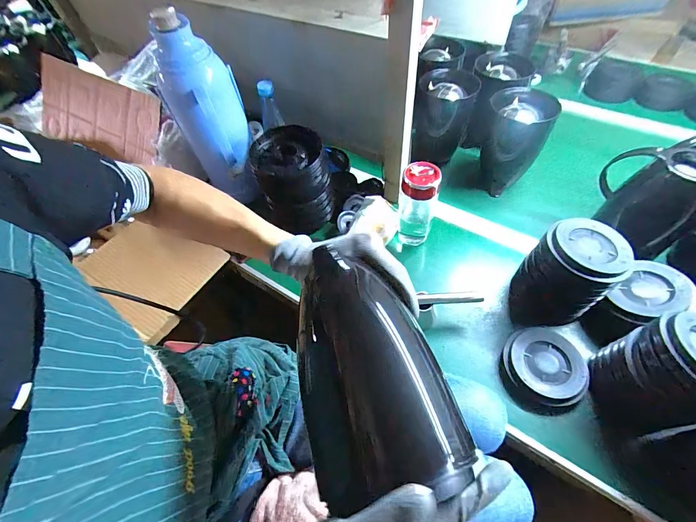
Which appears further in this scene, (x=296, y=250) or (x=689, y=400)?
(x=689, y=400)

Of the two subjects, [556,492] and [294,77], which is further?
[294,77]

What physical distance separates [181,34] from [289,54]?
0.807 ft

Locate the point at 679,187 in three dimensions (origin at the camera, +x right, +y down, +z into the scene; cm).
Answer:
(53.7, -11.9, 53.3)

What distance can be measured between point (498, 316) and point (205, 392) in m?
0.49

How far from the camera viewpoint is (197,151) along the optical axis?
2.252 ft

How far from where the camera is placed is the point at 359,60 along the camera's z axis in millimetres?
653

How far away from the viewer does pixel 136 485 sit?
23.8 centimetres

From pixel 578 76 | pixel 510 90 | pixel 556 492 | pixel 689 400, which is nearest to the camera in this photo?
pixel 689 400

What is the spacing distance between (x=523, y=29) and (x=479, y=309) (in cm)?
95.3

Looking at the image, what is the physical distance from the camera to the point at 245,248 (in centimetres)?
37.1

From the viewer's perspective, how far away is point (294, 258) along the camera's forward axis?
0.34 metres

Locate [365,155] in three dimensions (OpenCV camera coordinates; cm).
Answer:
(4.2, -26.0, 81.2)

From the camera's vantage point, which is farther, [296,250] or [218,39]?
[218,39]

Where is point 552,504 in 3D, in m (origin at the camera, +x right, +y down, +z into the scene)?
(0.339, 0.403, 0.546)

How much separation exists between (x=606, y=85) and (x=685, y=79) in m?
0.20

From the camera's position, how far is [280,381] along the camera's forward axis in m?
0.45

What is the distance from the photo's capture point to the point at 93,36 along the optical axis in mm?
1030

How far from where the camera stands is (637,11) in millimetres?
1579

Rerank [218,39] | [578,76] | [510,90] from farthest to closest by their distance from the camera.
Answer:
[578,76] > [218,39] > [510,90]

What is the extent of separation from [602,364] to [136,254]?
940mm

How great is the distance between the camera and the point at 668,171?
0.54 metres

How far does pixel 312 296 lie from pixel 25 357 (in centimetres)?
21.8
